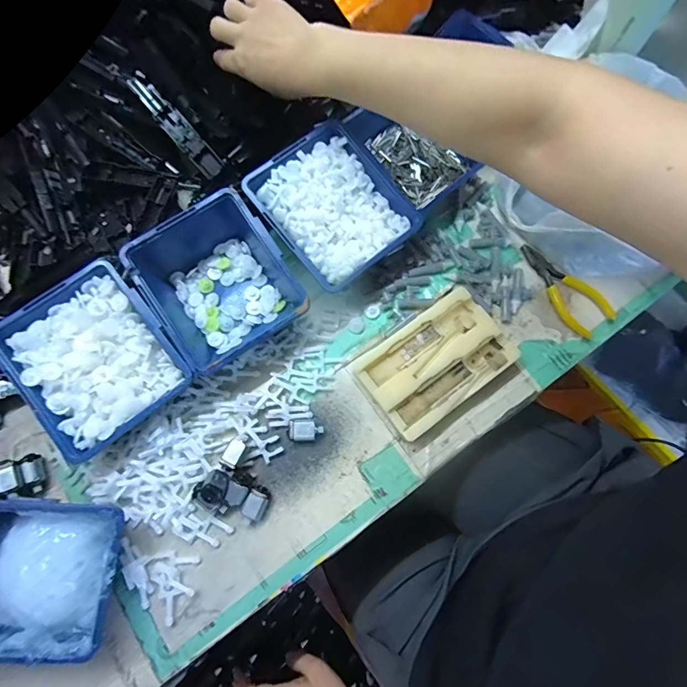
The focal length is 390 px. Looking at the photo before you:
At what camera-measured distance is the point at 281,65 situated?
349 mm

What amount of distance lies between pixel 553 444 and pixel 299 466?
10.52 inches

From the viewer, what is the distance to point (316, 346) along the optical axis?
0.393m

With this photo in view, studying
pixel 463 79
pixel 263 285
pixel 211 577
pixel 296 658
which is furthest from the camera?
pixel 296 658

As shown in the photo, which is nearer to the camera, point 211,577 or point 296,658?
point 211,577

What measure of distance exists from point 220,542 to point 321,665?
212 mm

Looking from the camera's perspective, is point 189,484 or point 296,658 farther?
point 296,658

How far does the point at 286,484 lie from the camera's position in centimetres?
36.3

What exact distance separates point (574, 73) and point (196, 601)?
47.7 centimetres

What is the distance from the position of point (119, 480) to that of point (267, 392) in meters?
0.149

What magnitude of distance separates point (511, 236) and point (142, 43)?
17.51 inches

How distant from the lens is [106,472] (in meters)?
0.351

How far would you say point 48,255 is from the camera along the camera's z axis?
16.23 inches

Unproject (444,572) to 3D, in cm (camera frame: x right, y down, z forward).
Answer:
(11.3, 25.7, 43.8)

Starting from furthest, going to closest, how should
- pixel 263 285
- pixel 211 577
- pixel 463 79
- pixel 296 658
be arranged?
pixel 296 658, pixel 263 285, pixel 211 577, pixel 463 79

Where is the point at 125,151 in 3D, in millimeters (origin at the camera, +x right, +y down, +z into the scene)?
(-233, -206, 418)

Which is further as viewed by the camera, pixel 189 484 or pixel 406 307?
pixel 406 307

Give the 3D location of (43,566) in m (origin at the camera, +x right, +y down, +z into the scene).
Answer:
(-0.235, 0.175, 0.306)

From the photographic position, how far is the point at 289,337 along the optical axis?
0.395 metres

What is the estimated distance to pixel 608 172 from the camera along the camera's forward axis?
0.712 ft

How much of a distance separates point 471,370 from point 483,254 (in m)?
0.136

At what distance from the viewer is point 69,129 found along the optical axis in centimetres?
39.6

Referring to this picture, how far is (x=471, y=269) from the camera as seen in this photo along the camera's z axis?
0.409m
